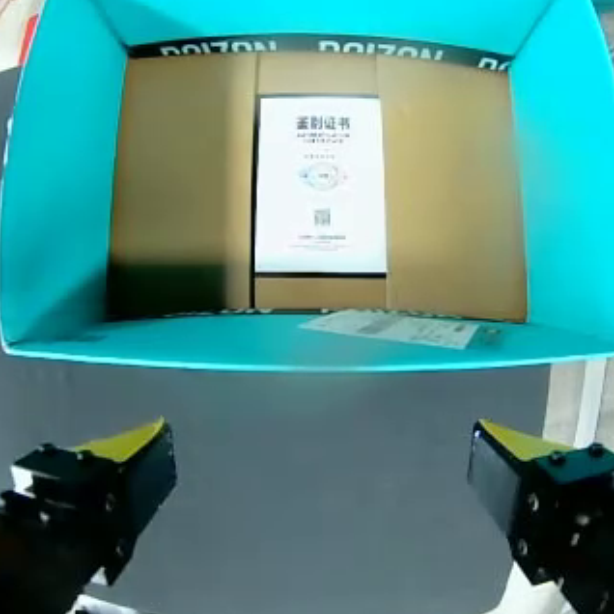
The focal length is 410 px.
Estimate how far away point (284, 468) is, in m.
0.35
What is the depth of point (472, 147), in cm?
34.4
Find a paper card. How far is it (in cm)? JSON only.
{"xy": [319, 203], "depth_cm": 34.6}
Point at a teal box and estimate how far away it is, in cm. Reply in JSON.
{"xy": [126, 2], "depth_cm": 24.7}
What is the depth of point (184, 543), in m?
0.35
